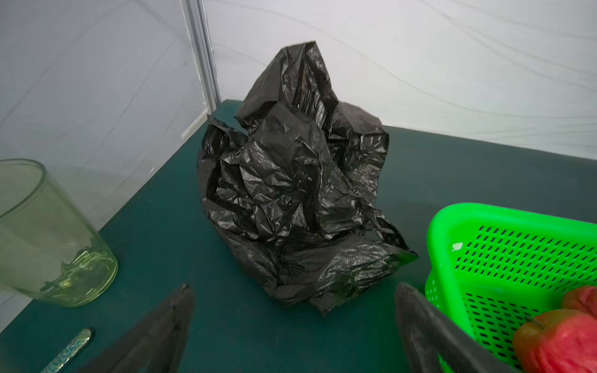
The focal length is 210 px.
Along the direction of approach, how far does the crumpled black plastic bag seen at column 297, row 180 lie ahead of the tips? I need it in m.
0.158 m
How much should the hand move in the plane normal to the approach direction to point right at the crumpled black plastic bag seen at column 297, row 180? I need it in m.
0.002 m right and 0.022 m down
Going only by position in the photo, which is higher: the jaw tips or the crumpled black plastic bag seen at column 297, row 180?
The crumpled black plastic bag seen at column 297, row 180
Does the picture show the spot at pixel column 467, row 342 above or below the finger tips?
Below
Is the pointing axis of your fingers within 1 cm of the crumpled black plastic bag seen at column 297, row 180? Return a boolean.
False
